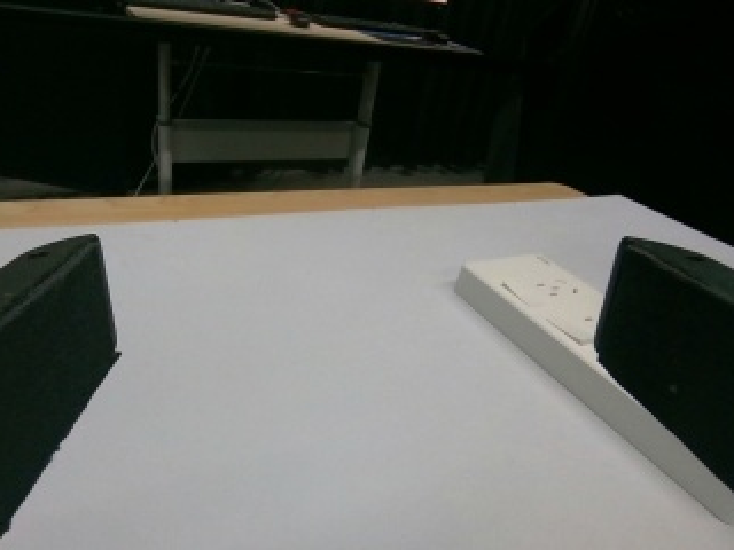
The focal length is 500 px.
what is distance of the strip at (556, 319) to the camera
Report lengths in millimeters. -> 355 mm
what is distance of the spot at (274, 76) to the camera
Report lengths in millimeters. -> 2120 mm
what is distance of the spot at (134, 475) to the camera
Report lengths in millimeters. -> 215 mm
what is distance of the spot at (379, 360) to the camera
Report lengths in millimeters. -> 321 mm
